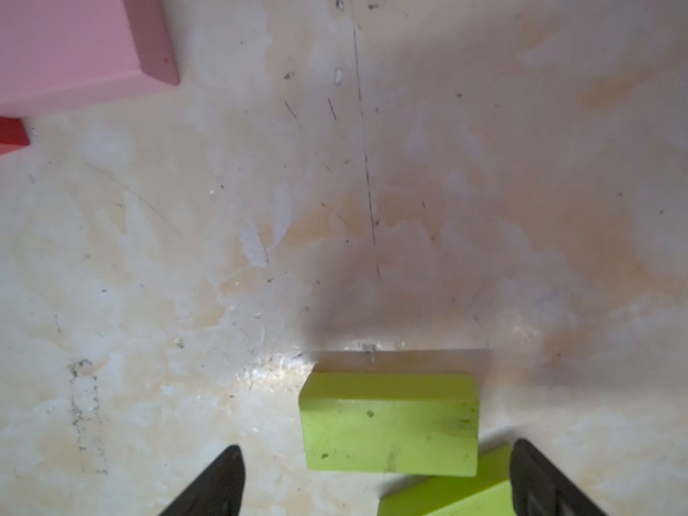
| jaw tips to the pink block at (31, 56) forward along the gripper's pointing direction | 4.6 centimeters |
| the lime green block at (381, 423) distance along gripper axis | 1.8 centimeters |
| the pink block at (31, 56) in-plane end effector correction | 9.8 centimeters to the left, then 10.1 centimeters up |
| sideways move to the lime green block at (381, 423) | 0.3 centimeters to the right |
